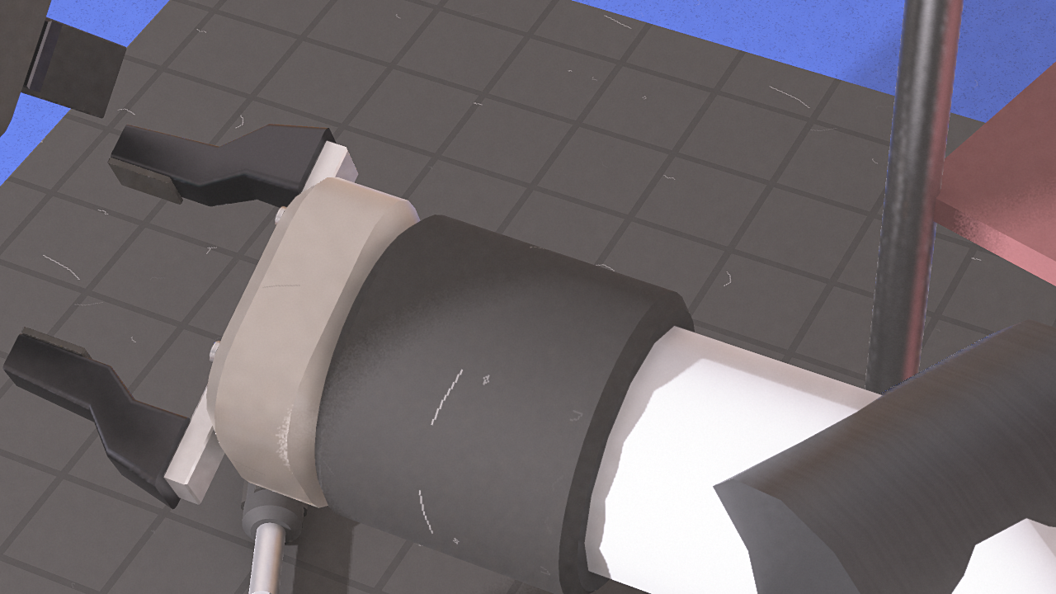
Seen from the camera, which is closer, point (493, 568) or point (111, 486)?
point (493, 568)

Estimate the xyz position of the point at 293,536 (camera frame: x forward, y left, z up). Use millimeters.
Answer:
(960, 75, -76)

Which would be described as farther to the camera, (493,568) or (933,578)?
(493,568)

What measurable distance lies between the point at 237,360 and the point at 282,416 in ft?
0.051

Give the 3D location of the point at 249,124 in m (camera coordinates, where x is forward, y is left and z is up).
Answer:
(1.117, 0.103, 0.064)

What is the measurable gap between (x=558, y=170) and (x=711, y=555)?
0.487 meters

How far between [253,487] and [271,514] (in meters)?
0.014

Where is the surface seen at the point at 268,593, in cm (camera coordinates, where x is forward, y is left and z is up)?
(93.5, 8.0, -9.2)

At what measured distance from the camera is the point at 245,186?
692mm

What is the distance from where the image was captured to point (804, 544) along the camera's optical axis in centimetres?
59.6

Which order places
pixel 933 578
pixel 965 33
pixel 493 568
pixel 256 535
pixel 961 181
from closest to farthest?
1. pixel 933 578
2. pixel 493 568
3. pixel 961 181
4. pixel 256 535
5. pixel 965 33

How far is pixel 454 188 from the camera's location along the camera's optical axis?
3.580ft

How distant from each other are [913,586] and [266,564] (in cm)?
38.9

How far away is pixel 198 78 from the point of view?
1.136 meters

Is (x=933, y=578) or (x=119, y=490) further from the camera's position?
(x=119, y=490)

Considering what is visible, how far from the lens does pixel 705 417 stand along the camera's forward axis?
62.4cm

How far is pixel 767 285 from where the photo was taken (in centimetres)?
105.4

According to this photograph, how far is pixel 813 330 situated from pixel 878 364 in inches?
11.97

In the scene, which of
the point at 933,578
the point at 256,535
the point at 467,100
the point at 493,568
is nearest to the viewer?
the point at 933,578

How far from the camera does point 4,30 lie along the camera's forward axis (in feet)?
2.163

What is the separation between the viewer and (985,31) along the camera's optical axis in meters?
2.565

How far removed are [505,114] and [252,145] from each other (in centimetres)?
43.6

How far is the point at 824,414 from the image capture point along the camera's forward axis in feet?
2.046
